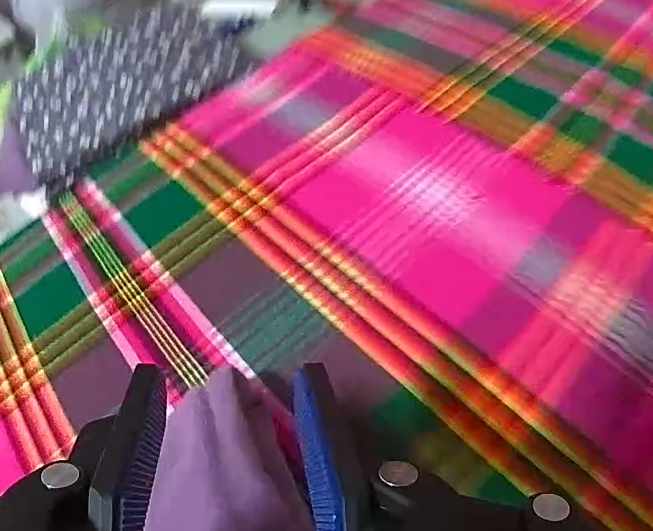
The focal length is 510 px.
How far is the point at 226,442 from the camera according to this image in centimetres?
16.1

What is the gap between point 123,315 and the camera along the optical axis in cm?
22.1

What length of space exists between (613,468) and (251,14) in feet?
2.157

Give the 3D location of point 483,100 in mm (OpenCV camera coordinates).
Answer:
(93, -92, 273)

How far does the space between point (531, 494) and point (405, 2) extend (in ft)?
1.131

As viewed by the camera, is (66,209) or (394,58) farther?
(394,58)

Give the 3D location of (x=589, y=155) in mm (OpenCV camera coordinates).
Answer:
(141, -55, 239)

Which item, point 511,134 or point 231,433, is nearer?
point 231,433

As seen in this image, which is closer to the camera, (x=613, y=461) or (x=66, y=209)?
(x=613, y=461)

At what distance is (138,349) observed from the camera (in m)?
0.209

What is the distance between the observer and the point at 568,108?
0.858 feet

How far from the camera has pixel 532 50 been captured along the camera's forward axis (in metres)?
0.299

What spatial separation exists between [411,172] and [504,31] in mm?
160

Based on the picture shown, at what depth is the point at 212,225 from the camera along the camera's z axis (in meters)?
0.246

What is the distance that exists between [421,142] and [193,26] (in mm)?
356

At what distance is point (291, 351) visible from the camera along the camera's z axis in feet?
0.655

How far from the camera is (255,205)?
25.0 cm

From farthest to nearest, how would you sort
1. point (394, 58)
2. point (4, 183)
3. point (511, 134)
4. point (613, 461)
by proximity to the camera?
point (4, 183)
point (394, 58)
point (511, 134)
point (613, 461)

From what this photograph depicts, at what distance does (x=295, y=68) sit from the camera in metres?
0.319

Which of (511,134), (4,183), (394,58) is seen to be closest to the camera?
(511,134)

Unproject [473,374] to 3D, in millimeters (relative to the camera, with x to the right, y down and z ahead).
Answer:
(56, 40, 183)

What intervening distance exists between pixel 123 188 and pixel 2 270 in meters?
0.088

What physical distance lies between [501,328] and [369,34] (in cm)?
23.4
